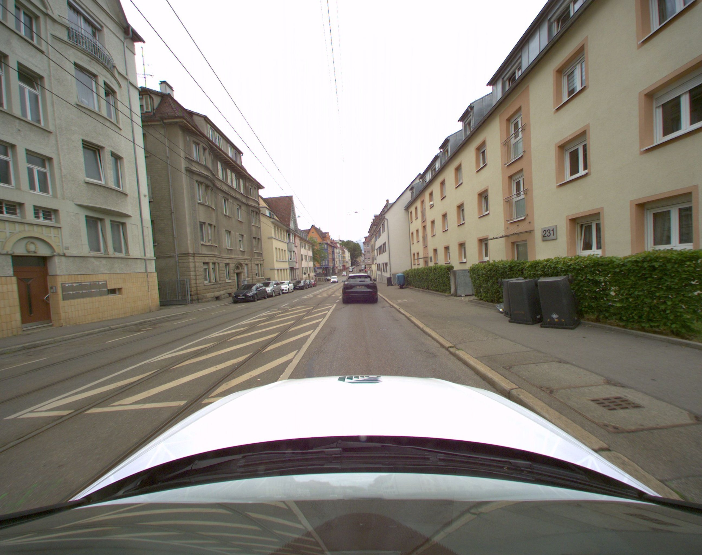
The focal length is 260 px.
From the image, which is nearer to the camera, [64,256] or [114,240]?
[64,256]

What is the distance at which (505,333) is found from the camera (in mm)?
5418

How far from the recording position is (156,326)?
10.9m

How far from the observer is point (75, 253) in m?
11.2

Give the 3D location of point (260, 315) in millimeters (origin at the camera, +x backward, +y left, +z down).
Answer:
(-11576, 4216, 1735)

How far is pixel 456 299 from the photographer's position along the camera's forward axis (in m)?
12.1

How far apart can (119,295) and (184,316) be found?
3329 mm

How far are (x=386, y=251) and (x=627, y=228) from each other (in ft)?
96.9

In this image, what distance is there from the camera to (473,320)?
7070 millimetres

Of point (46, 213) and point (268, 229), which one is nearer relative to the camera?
point (46, 213)

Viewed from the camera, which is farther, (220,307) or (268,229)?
(268,229)

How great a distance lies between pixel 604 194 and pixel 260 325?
37.5 feet

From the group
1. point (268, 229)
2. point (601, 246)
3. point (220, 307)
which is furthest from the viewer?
point (268, 229)

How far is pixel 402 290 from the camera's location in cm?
2075

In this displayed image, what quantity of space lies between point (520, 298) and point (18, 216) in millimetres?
16810

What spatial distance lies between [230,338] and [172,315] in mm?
9113

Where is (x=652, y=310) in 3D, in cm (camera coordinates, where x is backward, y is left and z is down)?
(-423, -477, 56)

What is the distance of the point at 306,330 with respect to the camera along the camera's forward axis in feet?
24.7

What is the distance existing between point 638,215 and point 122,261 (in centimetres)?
2053

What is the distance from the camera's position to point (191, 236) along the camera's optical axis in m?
20.1

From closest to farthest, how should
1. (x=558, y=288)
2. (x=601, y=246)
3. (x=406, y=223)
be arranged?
1. (x=558, y=288)
2. (x=601, y=246)
3. (x=406, y=223)

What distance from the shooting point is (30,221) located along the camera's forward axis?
9.67 m

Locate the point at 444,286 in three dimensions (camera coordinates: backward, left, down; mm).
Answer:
(-14409, -4841, 593)
